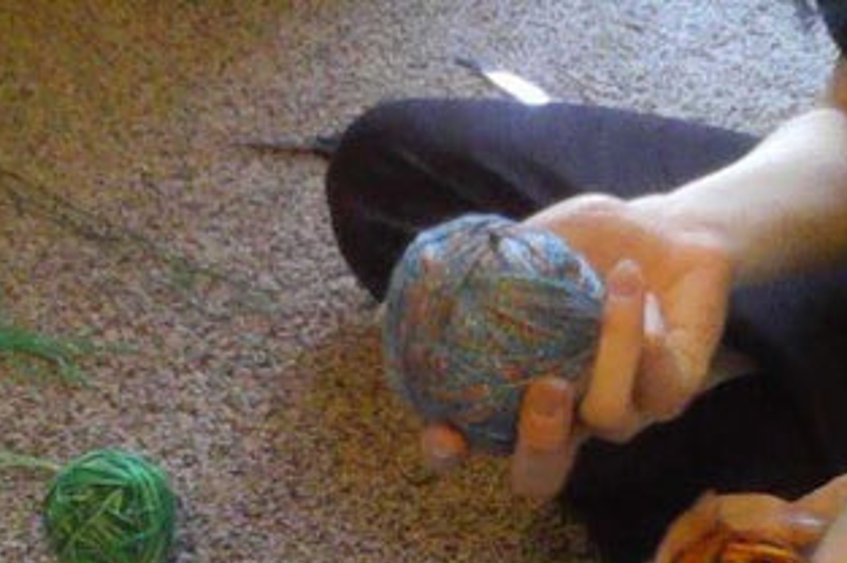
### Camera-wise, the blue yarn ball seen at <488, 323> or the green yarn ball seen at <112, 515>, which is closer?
blue yarn ball

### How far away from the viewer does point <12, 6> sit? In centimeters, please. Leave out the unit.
130.0

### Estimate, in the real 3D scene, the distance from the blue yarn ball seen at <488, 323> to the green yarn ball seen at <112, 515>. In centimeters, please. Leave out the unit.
22.7

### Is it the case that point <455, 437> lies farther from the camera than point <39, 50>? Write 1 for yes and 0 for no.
0

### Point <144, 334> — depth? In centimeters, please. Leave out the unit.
105.4

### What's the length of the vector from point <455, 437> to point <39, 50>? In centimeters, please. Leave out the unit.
59.1

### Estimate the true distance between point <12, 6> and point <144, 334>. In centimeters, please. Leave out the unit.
36.0

